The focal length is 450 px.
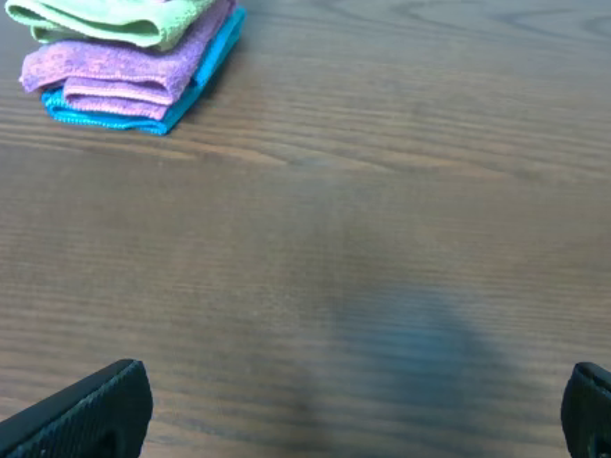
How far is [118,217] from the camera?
290 mm

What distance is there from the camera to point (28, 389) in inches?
8.77

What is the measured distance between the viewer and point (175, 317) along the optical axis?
24.4 cm

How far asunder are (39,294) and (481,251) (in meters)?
0.249

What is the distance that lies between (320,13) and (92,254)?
33.1cm

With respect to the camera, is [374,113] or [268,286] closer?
[268,286]

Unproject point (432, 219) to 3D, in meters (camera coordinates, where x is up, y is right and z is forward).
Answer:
(0.006, 0.082, 0.282)

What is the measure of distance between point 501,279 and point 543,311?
28 millimetres

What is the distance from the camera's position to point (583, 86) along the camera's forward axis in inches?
14.75

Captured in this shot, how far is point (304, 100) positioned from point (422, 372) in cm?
23.4

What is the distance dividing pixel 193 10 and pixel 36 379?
24.4cm

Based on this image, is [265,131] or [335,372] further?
[265,131]

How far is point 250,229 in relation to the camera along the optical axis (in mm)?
280

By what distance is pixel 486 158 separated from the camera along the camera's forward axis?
12.48 inches

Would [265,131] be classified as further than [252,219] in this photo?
Yes

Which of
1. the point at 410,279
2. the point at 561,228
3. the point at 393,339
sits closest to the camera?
the point at 393,339

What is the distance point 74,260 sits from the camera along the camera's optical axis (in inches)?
10.62

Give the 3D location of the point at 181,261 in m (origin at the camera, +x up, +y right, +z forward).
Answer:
(-0.019, -0.070, 0.267)

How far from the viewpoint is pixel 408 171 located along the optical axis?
310mm

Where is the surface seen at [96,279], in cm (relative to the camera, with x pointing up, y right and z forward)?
(-2.8, -11.4, 26.1)

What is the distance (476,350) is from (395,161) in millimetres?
146

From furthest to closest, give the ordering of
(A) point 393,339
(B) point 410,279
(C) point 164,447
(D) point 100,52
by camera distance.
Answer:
(D) point 100,52, (B) point 410,279, (A) point 393,339, (C) point 164,447

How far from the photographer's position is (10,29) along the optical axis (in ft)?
1.435
